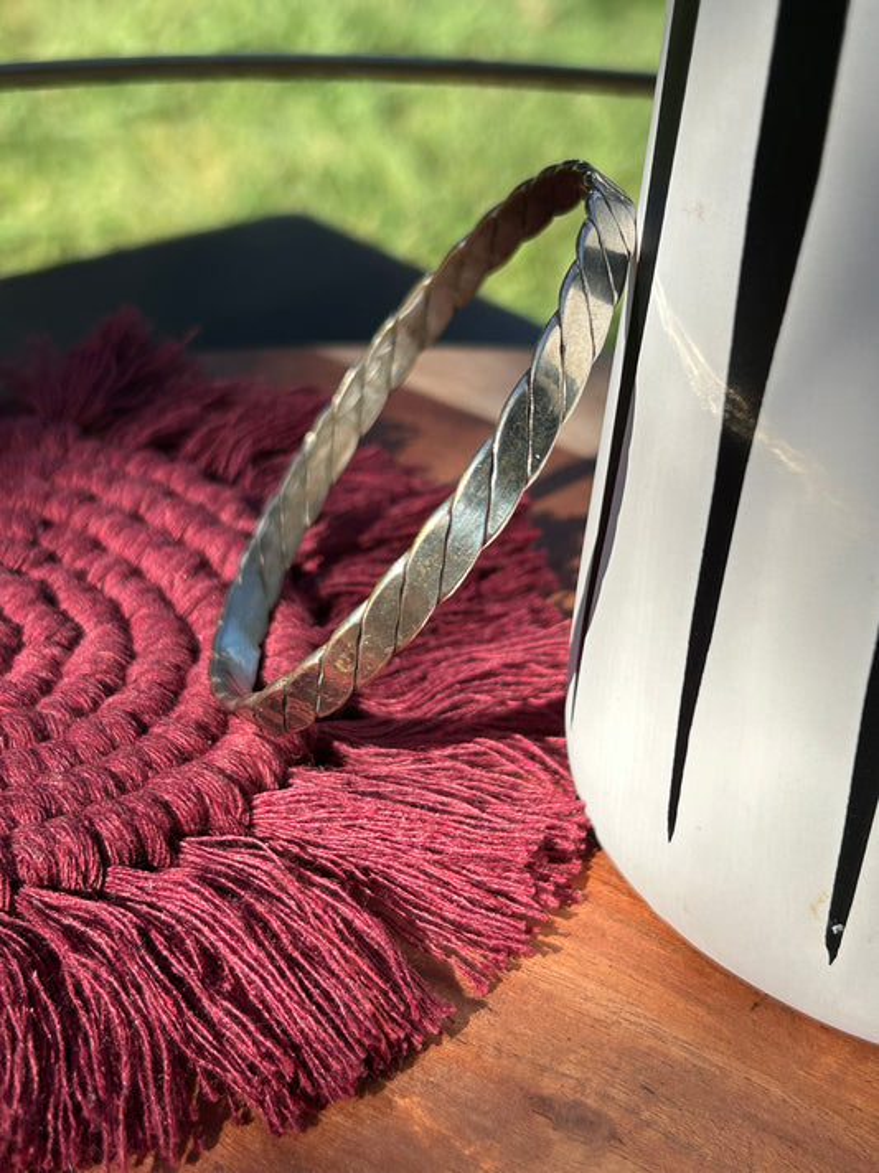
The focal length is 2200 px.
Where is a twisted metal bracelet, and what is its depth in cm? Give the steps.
Pixel: (479, 479)
Endpoints: (251, 716), (607, 182)
Apparent size = sqrt((607 - 251)^2 + (716 - 182)^2) = 642 px
Physical size: about 6.5 cm
Distance from the camera = focal length * physical size / apparent size = 2200 * 6.5 / 642 = 22.3 cm
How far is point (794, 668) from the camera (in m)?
0.199
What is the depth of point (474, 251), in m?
0.261
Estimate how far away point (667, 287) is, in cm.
20.3
